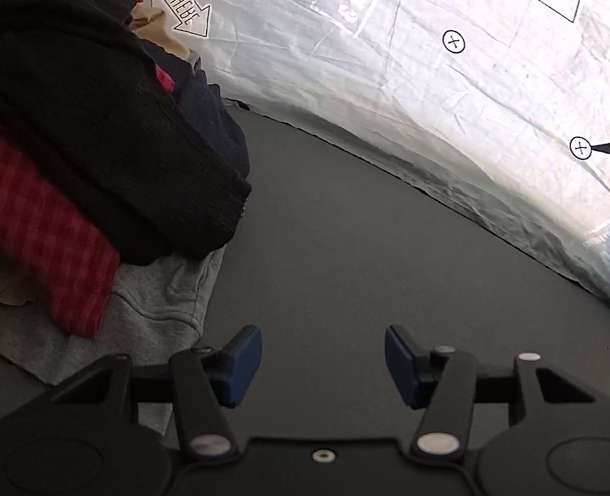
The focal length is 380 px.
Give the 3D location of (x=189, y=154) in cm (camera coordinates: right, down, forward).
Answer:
(-9.4, -7.5, 30.0)

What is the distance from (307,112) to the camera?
53.1 cm

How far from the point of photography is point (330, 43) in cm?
46.5

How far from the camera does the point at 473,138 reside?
0.425m

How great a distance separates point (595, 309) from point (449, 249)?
208 millimetres

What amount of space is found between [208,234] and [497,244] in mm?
326

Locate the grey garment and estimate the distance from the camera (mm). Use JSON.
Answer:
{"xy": [163, 298], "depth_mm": 277}

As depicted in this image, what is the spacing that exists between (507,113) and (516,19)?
11.1 cm

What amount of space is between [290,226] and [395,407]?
0.649 feet

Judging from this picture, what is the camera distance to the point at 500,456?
1.94 inches

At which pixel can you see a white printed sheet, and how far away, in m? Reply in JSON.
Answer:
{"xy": [424, 31], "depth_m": 0.387}

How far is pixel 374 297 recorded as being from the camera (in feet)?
1.087

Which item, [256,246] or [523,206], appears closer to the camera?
[256,246]

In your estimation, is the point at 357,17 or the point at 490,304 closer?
the point at 490,304

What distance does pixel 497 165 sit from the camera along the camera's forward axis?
42.3 cm

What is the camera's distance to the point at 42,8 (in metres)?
0.192

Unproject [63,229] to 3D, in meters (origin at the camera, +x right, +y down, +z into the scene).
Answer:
(-0.159, -0.011, 0.220)

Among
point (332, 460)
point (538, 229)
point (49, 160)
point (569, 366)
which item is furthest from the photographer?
point (538, 229)

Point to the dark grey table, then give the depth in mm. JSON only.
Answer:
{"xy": [398, 266], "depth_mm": 364}

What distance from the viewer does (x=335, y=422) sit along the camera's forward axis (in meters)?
0.243
